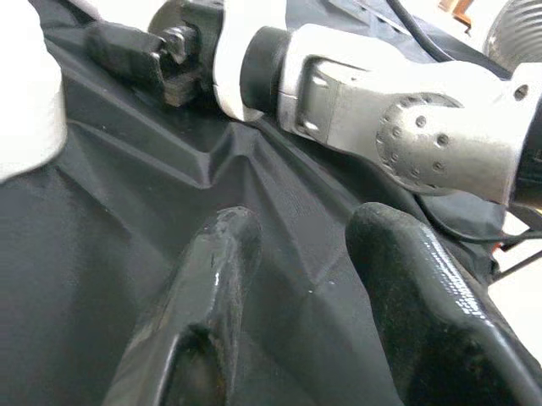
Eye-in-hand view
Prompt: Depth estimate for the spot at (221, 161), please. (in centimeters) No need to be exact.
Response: 17

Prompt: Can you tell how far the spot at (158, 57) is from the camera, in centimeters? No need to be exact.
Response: 16

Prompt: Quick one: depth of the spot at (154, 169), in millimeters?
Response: 156

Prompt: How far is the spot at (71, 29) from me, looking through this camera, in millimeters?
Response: 194

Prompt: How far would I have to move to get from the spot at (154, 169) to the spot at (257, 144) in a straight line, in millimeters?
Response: 59

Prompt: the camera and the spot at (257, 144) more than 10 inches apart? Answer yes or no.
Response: No

